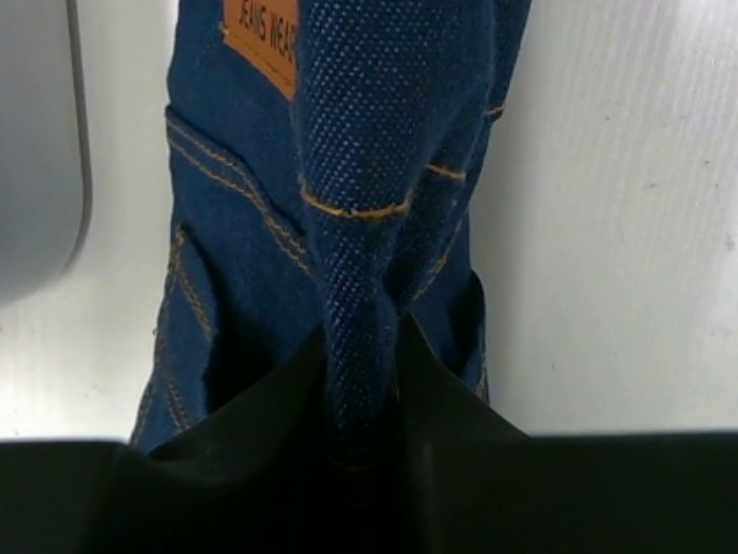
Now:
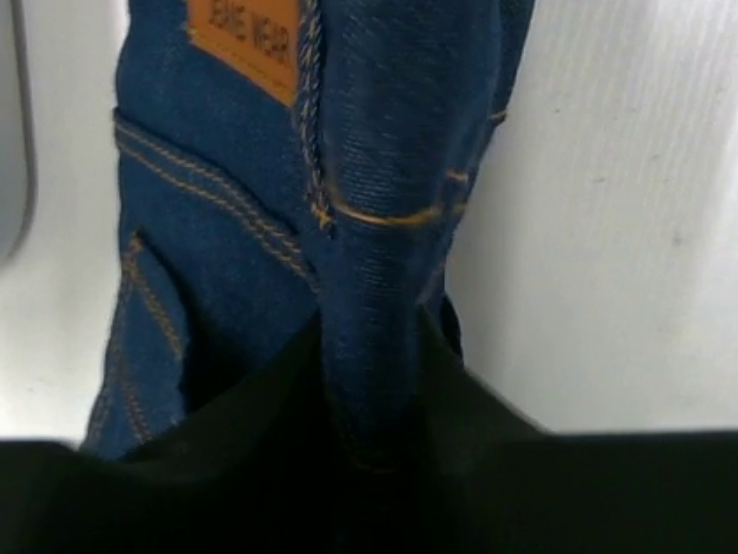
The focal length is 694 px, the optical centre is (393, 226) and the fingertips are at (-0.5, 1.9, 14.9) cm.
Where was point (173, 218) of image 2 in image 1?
[211, 211]
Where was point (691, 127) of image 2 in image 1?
out of view
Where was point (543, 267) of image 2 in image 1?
[591, 272]
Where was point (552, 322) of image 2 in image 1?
[599, 326]
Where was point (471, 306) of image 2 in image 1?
[516, 310]
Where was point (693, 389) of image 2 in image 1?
out of view
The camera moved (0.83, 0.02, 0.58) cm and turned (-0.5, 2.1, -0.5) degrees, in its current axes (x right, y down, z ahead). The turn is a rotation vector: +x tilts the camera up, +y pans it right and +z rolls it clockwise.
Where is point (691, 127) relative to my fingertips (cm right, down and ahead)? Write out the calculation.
Match in image 1: out of view, so can't triangulate
Estimated depth ≈ 18.4 cm
Right of the camera = (x − centre x) × depth ÷ focal length = (691 − 393) × 18.4 ÷ 694 = 7.9 cm
Down from the camera = (y − centre y) × depth ÷ focal length = (127 − 226) × 18.4 ÷ 694 = -2.6 cm
Offset = (right, down, depth) − fingertips = (7.9, -2.6, 18.4) − (-0.5, 1.9, 14.9) = (8.4, -4.5, 3.5) cm
Between the fingers? no
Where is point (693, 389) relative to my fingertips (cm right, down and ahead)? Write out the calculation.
Match in image 1: out of view, so can't triangulate
Estimated depth ≈ 19.7 cm
Right of the camera = (x − centre x) × depth ÷ focal length = (693 − 393) × 19.7 ÷ 694 = 8.5 cm
Down from the camera = (y − centre y) × depth ÷ focal length = (389 − 226) × 19.7 ÷ 694 = 4.6 cm
Offset = (right, down, depth) − fingertips = (8.5, 4.6, 19.7) − (-0.5, 1.9, 14.9) = (9.0, 2.7, 4.8) cm
Between the fingers? no
